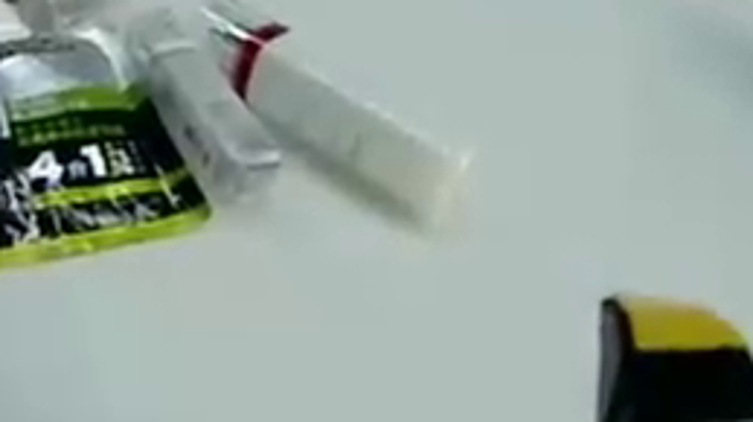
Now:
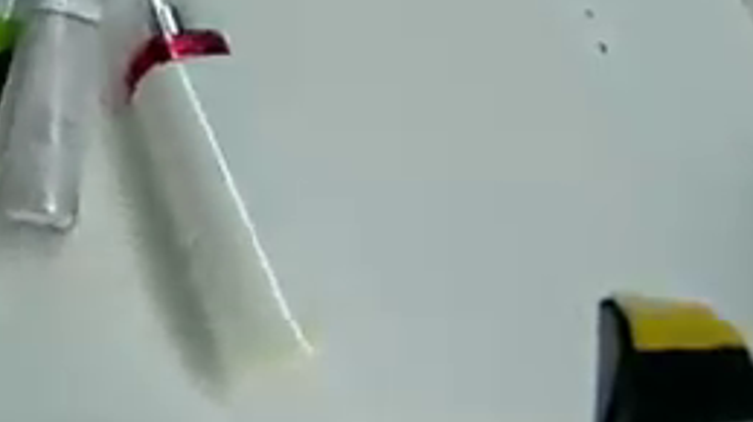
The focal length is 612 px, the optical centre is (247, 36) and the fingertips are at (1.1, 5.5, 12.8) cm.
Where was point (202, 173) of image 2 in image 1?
[330, 102]
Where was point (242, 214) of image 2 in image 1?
[369, 107]
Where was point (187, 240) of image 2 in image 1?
[345, 143]
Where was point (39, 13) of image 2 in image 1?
[160, 58]
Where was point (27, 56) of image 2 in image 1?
[170, 86]
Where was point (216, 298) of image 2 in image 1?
[386, 172]
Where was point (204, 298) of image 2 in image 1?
[376, 177]
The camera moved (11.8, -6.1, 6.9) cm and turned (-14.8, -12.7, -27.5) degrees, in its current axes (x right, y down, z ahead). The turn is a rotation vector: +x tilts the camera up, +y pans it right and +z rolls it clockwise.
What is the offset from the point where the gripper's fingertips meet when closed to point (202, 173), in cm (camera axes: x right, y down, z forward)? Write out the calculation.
Match in image 1: (330, 102)
Lens distortion: small
Corrected for the turn = (330, 102) rotated by (14.8, 12.7, 27.5) degrees = (465, 14)
Disparity in x = 465 - 202 = 263 px
Pixels from centre = 465 - 247 = 218 px
Depth = (focal length * move right - pixels from centre * move ahead) / disparity = (612 * 11.8 - 218 * 6.9) / 263 = (7221.6 - 1504.2) / 263 = 5717.4 / 263 = 21.7 cm
Right of the camera = (x - centre x) * depth / focal length = (202 - 247) * 21.7 / 612 = -1.6 cm
Down from the camera = (y - centre y) * depth / focal length = (173 - 36) * 21.7 / 612 = 4.9 cm
Offset = (right, down, depth) - fingertips = (-1.6, 4.9, 21.7) - (1.1, 5.5, 12.8) = (-2.7, -0.6, 8.9) cm
Between the fingers? no
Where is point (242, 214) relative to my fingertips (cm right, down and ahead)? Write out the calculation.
Match in image 1: (369, 107)
Lens distortion: small
Corrected for the turn = (369, 107) rotated by (14.8, 12.7, 27.5) degrees = (500, 38)
Disparity in x = 500 - 242 = 258 px
Pixels from centre = 500 - 247 = 253 px
Depth = (focal length * move right - pixels from centre * move ahead) / disparity = (612 * 11.8 - 253 * 6.9) / 258 = (7221.6 - 1745.7) / 258 = 5475.9 / 258 = 21.2 cm
Right of the camera: about -0.2 cm
Down from the camera: about 6.4 cm
Offset = (right, down, depth) - fingertips = (-0.2, 6.4, 21.2) - (1.1, 5.5, 12.8) = (-1.3, 0.9, 8.4) cm
Between the fingers? no
